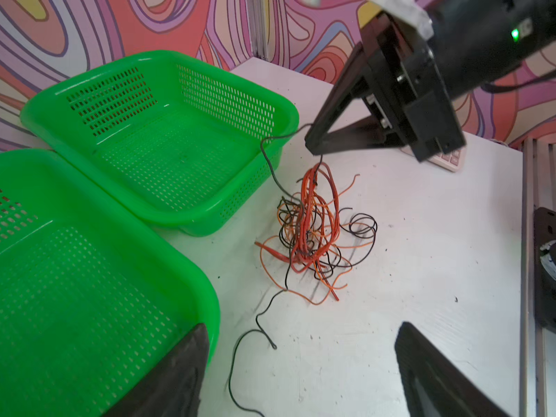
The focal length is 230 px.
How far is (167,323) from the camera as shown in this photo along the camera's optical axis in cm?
29.1

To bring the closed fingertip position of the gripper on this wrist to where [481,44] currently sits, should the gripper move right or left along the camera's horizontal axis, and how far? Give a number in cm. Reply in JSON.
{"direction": "right", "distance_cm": 9.9}

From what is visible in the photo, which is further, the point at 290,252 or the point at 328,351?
the point at 290,252

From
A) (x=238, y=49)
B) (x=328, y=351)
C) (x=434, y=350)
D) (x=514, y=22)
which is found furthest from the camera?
(x=238, y=49)

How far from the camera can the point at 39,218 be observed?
14.43 inches

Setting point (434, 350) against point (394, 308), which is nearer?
point (434, 350)

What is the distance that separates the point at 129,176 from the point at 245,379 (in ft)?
1.168

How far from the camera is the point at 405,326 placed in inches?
3.36

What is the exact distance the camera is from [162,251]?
23.7cm

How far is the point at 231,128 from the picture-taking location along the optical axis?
0.477 m

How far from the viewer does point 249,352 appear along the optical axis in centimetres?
27.2

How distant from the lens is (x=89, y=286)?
32.2 centimetres

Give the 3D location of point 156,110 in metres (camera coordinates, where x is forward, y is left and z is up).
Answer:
(0.520, 0.254, 0.194)

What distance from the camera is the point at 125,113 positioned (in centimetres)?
48.9

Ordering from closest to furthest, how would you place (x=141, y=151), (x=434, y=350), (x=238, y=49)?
(x=434, y=350)
(x=141, y=151)
(x=238, y=49)

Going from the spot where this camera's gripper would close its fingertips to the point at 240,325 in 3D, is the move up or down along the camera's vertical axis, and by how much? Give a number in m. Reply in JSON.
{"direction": "down", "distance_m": 0.082}

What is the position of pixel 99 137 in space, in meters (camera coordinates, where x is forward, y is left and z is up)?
(0.466, 0.325, 0.124)

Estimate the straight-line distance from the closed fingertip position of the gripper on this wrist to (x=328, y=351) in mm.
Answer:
208

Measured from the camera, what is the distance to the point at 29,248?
0.355 metres

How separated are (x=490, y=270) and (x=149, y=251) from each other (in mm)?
436

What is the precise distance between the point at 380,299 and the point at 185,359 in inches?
10.91

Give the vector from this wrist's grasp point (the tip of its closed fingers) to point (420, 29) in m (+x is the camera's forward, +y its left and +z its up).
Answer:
(0.021, -0.067, 0.139)

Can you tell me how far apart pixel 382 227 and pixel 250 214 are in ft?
0.684

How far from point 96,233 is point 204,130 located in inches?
9.73

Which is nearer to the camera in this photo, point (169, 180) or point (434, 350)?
point (434, 350)

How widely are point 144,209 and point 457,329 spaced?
1.280 feet

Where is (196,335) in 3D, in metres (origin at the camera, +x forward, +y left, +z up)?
(0.088, 0.029, -0.043)
